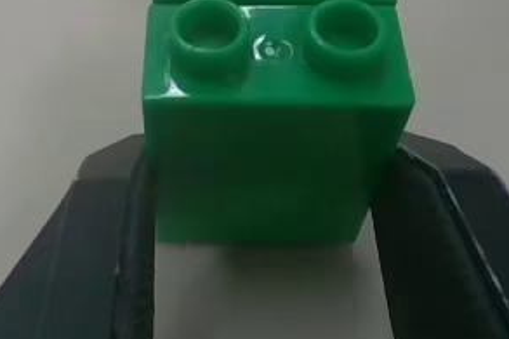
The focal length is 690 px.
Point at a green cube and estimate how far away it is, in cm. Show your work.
Pixel: (277, 105)
Edge pixels: (145, 120), (405, 120)
Size in pixels = 405 − 145 = 260 px
Actual size ≈ 3.1 cm
Depth = focal length × actual size / size in pixels = 690 × 3.1 / 260 = 8.2 cm
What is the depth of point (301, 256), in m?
0.097
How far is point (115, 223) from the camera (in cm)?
7.5
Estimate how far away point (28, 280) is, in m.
0.067
